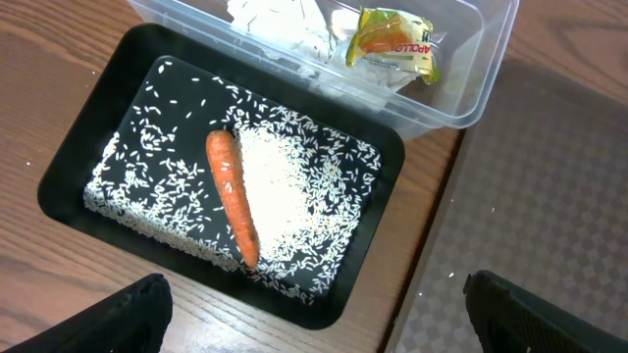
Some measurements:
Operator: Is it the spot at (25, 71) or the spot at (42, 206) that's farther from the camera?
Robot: spot at (25, 71)
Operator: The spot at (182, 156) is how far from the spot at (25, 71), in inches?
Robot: 7.0
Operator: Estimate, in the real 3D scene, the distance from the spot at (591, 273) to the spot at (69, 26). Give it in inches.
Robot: 23.2
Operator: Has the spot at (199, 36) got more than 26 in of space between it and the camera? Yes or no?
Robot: no
